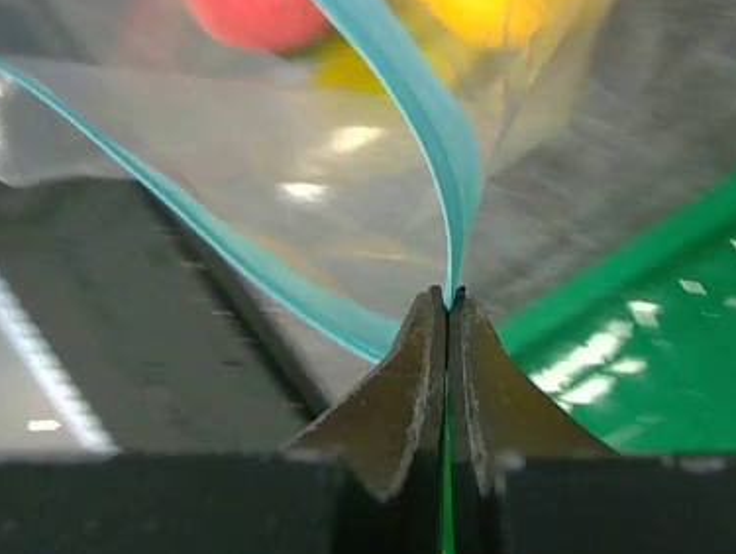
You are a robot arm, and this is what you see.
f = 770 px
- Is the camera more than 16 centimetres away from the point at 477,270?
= yep
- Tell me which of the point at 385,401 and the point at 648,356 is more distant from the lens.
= point at 648,356
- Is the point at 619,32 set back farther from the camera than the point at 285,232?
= nope
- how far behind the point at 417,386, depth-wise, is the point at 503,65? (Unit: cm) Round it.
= 19
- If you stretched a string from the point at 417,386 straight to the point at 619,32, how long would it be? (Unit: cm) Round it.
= 26
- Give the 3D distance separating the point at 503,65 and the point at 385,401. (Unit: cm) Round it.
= 22
